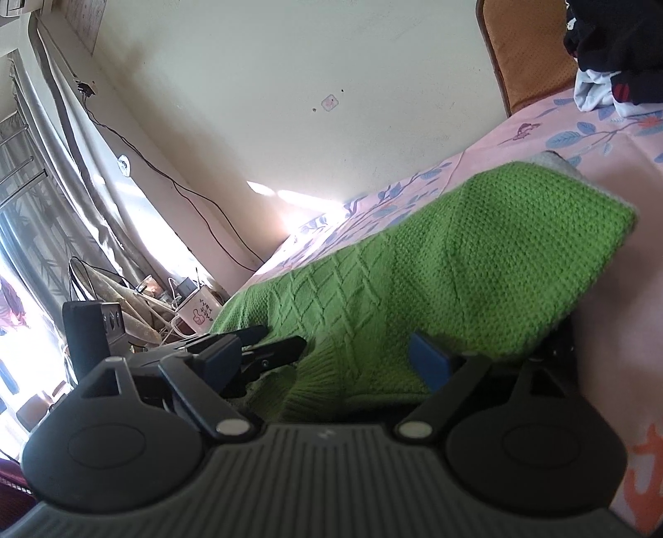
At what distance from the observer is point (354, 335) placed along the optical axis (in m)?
0.19

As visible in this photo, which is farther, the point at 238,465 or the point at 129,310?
the point at 129,310

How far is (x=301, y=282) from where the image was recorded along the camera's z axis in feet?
0.96

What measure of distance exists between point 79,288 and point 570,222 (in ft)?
3.39

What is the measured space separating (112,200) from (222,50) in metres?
0.70

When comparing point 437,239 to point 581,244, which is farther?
point 437,239

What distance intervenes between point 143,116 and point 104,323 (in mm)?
915

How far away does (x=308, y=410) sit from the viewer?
16.0 cm

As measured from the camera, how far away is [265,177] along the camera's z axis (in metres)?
0.75

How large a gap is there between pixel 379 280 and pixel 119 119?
101.6 centimetres

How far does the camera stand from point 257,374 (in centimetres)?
20.1

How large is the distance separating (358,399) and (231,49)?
0.71 m

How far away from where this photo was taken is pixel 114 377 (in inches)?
2.80

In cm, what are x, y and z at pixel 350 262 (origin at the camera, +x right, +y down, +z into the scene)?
(1.9, -0.7, 25.2)

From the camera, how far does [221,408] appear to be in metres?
0.06

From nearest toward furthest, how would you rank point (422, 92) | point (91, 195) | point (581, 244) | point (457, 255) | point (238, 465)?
point (238, 465) < point (581, 244) < point (457, 255) < point (422, 92) < point (91, 195)

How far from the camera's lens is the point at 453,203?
0.18m

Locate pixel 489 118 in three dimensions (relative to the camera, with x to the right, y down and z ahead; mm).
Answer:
(268, -251, 424)

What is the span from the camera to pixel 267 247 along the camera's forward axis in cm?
92.1

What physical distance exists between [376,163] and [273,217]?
0.35 meters

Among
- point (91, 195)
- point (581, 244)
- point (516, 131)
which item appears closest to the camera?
point (581, 244)

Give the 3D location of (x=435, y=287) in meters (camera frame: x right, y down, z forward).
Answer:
(0.060, 0.009, 0.167)

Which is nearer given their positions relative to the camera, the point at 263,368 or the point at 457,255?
the point at 457,255
